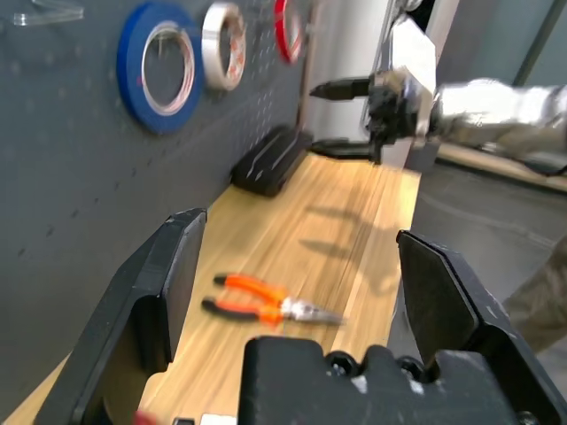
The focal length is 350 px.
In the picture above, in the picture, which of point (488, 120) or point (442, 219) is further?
point (442, 219)

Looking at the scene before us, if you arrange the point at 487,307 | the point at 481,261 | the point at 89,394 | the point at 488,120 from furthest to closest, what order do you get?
1. the point at 481,261
2. the point at 488,120
3. the point at 487,307
4. the point at 89,394

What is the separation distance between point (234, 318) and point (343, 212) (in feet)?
0.816

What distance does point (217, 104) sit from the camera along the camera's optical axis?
43.6cm

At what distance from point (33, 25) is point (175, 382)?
32.1 cm

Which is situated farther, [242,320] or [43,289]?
[242,320]

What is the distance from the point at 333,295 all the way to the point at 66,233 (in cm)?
29.0

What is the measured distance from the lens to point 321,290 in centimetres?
43.3

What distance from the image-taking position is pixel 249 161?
57.4 centimetres

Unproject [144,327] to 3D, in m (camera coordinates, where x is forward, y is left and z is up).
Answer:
(0.085, 0.033, -0.027)

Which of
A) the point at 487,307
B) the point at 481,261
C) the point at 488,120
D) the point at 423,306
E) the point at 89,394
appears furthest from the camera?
the point at 481,261

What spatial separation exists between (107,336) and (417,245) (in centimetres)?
8.9

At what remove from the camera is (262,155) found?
0.597m

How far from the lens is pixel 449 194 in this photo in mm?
1729

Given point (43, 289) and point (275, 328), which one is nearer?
point (43, 289)

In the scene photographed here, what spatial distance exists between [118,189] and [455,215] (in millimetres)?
1604

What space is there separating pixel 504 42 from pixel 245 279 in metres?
2.098

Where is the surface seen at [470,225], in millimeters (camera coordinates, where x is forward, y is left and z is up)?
(1546, -847, -42)

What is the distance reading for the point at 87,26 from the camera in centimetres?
25.9

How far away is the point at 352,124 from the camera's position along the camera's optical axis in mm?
1002

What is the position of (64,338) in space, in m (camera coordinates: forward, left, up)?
(0.302, 0.188, -0.107)

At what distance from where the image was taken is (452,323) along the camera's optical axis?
88 mm

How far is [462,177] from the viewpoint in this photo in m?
1.839
